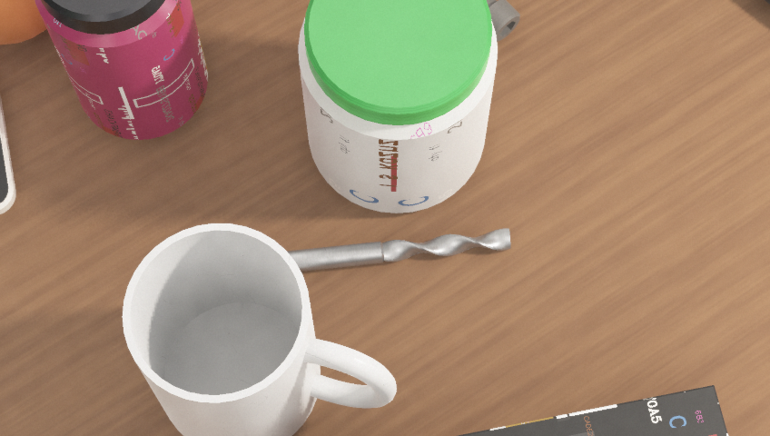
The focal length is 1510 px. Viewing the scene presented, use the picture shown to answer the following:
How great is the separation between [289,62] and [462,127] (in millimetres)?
134

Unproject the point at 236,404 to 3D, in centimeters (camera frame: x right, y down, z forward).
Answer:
(-5.7, 7.2, 58.0)

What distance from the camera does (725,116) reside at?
0.72 m

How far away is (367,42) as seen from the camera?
61.5 cm

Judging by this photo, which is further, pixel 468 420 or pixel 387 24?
pixel 468 420

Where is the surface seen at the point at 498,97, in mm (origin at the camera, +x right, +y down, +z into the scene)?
(55, -58, 729)

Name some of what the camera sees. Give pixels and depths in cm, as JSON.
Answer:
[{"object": "jar", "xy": [397, 96], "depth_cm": 60.6}]

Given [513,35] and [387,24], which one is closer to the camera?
[387,24]

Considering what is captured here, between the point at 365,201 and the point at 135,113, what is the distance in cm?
11.2

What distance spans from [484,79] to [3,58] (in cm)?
25.3

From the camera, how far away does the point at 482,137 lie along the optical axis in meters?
0.68

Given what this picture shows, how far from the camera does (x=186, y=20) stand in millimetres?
654

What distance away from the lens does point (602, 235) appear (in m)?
0.70

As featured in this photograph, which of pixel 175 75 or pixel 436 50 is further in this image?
pixel 175 75

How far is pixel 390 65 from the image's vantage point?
61.1cm

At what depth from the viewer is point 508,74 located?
28.86 inches

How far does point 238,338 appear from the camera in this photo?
68.2cm

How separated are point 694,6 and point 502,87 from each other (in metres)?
0.11
